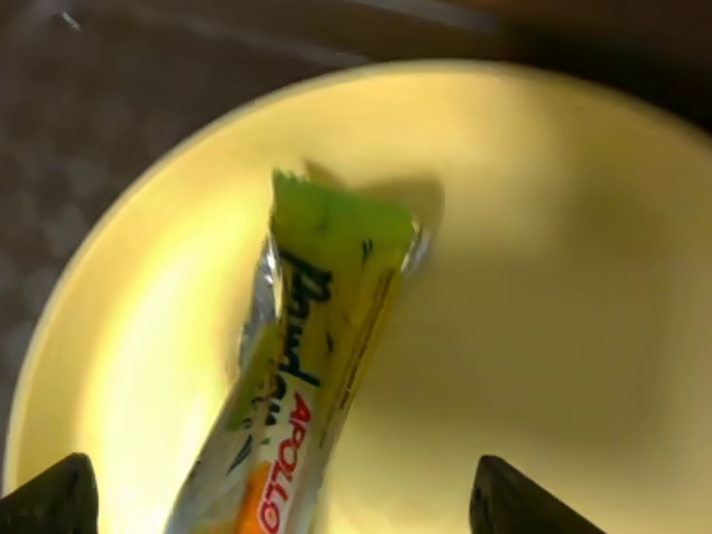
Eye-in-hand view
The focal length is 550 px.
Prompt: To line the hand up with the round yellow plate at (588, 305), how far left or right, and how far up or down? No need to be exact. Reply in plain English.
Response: 0.07 metres right and 0.02 metres up, then it's aligned.

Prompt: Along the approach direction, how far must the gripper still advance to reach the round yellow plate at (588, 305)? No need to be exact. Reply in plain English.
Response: Approx. 0.05 metres.

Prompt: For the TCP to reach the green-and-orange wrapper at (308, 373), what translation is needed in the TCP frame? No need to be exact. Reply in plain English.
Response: The fingertips need to go 0.01 metres right, 0.01 metres up and 0.03 metres forward.

